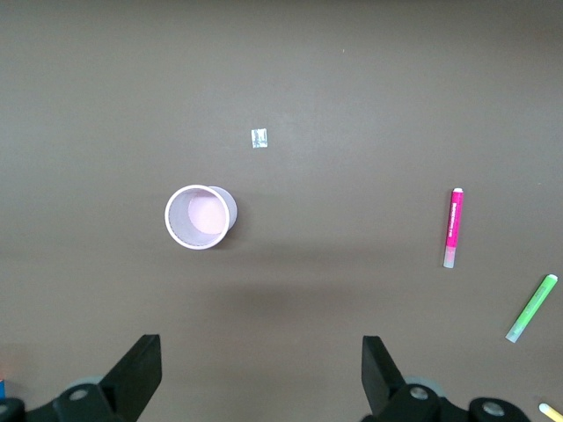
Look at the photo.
Prompt: Can you tell how far the small scrap is from the camera? (in mm)
Response: About 543 millimeters.

Prompt: Tell me the distance from the viewpoint to point [126, 87]. (in mm)
Response: 536 millimeters.

Prompt: How far away does point [54, 35] sit from the point where this was shot? (in mm)
Response: That's 528 millimeters.

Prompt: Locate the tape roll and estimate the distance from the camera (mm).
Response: I can't find the tape roll in this picture.

